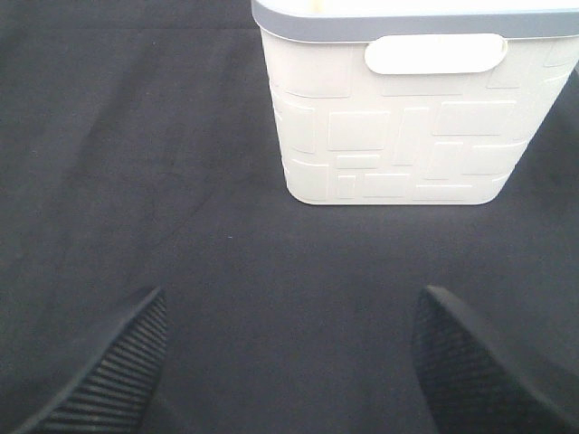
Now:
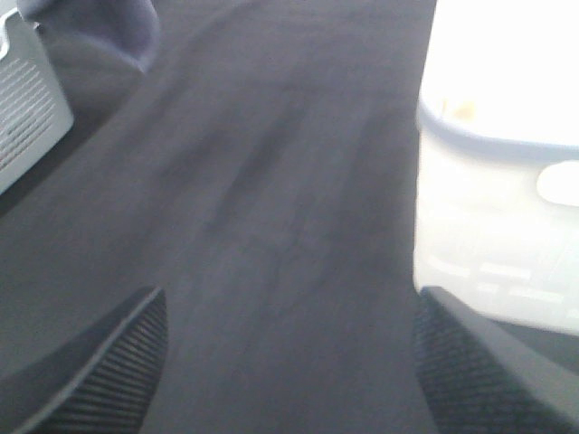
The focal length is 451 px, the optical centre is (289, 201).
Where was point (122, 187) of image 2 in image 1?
out of view
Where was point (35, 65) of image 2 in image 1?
out of view
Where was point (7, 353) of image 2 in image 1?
out of view
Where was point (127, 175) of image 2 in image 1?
out of view
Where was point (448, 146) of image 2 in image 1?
[284, 36]
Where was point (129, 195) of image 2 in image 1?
out of view
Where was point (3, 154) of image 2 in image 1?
out of view
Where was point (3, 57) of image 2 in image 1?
out of view
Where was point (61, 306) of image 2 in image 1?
out of view
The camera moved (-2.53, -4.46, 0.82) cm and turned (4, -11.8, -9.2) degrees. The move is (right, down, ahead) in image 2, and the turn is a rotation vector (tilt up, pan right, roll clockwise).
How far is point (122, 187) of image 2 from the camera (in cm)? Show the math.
Match in image 1: out of view, so can't triangulate
Depth by eye: about 48.5 cm
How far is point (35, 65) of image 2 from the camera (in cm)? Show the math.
Match in image 1: out of view, so can't triangulate
Depth by eye: about 48.0 cm
